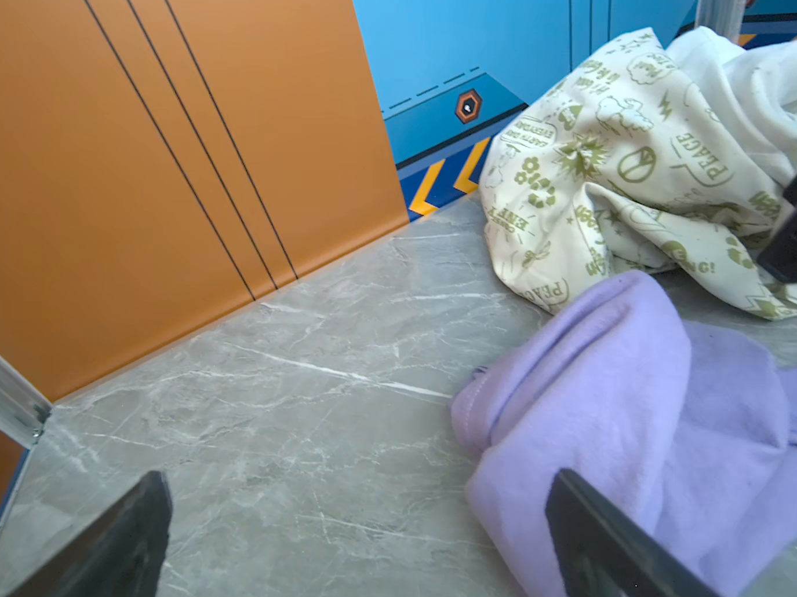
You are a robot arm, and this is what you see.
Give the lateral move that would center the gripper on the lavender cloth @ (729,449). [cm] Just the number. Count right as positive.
18.2
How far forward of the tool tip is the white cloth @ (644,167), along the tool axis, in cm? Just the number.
27.1
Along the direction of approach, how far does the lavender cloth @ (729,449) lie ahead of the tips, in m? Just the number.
0.070
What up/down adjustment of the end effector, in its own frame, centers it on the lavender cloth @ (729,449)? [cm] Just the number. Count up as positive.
-7.1
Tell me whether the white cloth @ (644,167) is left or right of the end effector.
right
